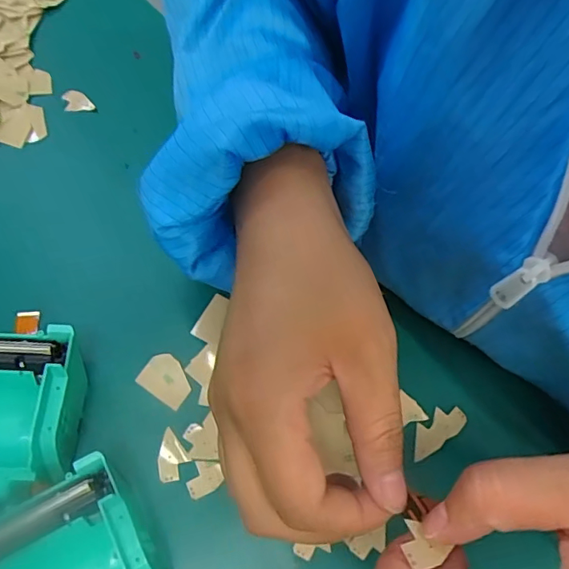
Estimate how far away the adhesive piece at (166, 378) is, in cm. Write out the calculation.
Edges: (146, 363), (188, 395)
True span ~ 2.9 cm
Apparent span = sqrt((188 - 146)**2 + (395 - 363)**2) = 53 px
Focal length ~ 500 px
Distance = focal length * true span / apparent span = 500 * 2.9 / 53 = 27.4 cm
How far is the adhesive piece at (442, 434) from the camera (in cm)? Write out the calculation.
Edges: (414, 459), (466, 417)
True span ~ 3.8 cm
Apparent span = sqrt((466 - 414)**2 + (459 - 417)**2) = 67 px
Distance = focal length * true span / apparent span = 500 * 3.8 / 67 = 28.4 cm
